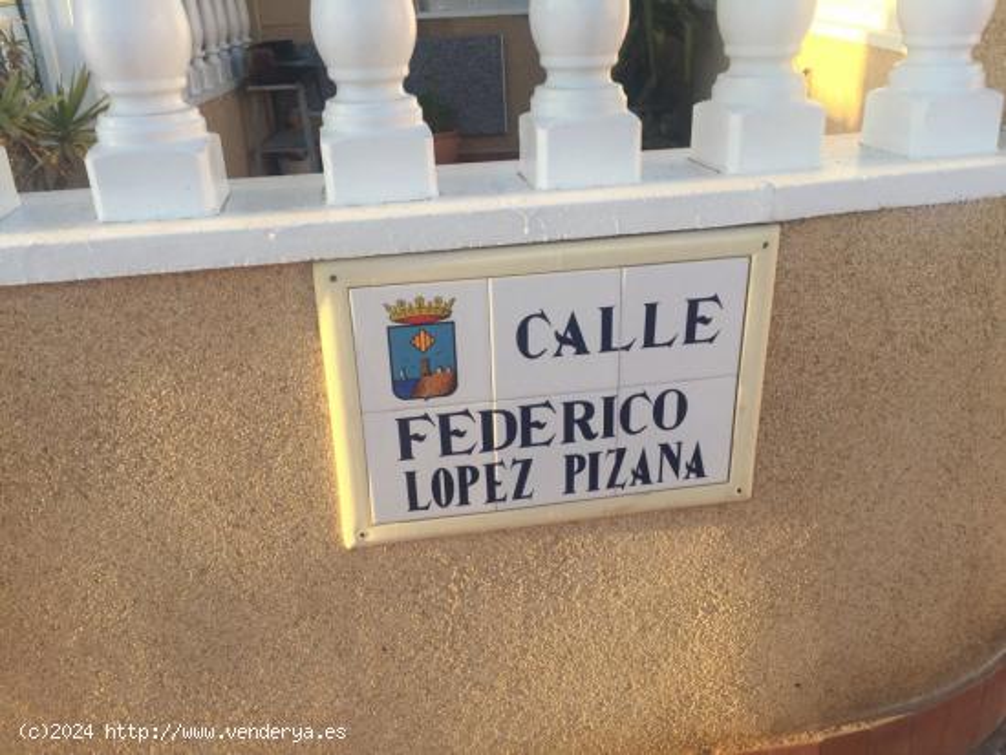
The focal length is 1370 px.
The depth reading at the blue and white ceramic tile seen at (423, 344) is 1.55 m.
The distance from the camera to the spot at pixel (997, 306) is 1.71 m.
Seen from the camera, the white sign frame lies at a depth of 1.54 m.
